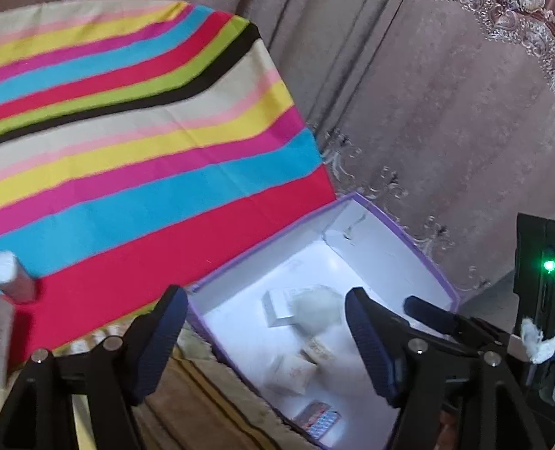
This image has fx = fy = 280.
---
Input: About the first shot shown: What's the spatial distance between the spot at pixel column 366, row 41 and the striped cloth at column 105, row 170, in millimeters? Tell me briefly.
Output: Straight line: 914 millimetres.
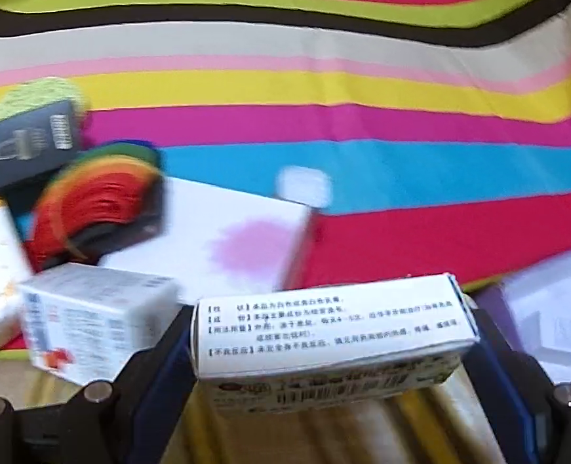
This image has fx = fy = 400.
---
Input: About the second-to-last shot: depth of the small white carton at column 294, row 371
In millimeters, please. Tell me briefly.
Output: 269 millimetres or so.
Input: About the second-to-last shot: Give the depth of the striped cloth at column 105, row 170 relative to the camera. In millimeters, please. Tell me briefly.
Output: 270 millimetres, roughly.
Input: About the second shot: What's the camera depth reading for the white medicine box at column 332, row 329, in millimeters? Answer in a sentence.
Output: The depth is 98 millimetres.
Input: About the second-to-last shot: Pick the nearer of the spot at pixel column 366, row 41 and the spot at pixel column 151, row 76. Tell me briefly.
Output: Closer: the spot at pixel column 151, row 76
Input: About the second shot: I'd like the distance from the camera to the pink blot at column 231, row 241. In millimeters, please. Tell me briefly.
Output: Looks like 180 millimetres.
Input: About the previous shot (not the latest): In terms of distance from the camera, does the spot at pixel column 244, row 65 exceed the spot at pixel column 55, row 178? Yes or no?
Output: yes
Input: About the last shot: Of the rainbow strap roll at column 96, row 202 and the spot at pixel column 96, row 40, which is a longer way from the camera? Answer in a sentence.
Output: I think the spot at pixel column 96, row 40.
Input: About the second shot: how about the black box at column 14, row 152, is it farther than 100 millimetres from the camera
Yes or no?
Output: yes
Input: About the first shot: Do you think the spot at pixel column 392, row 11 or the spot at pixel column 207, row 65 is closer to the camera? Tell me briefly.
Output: Looks like the spot at pixel column 207, row 65.
